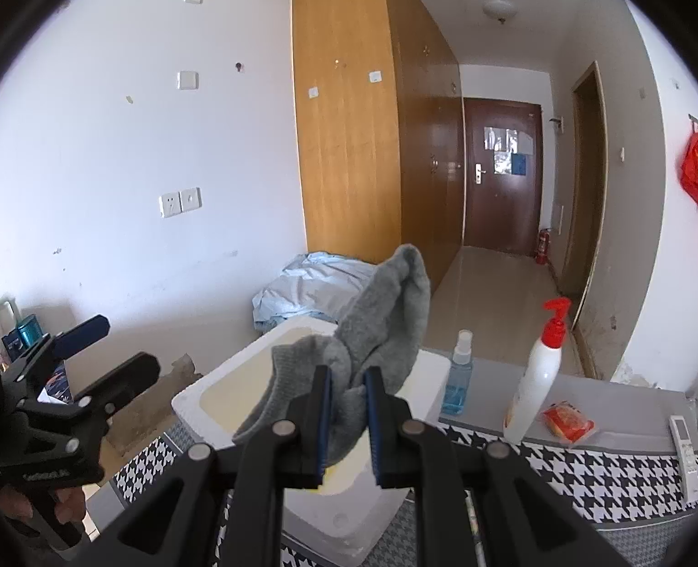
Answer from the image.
In terms of distance from the camera, does the grey sock seen at column 383, row 310 exceed the spot at pixel column 203, row 105? (Y/N)
=> N
distance from camera to the spot at pixel column 158, row 267? Use centimeters. Reply in plain English.
=> From the lens, the spot at pixel column 158, row 267 is about 87.7 cm away.
Which is farther away in this picture, the spot at pixel column 358, row 150 or the spot at pixel column 325, row 209? Reply in plain English.
=> Comparing the spot at pixel column 358, row 150 with the spot at pixel column 325, row 209, the object at greater depth is the spot at pixel column 325, row 209.
Tell me the distance from the camera to the spot at pixel column 486, row 390. Use centimeters. Reply in plain English.
=> The photo places the spot at pixel column 486, row 390 at a depth of 37.7 cm.
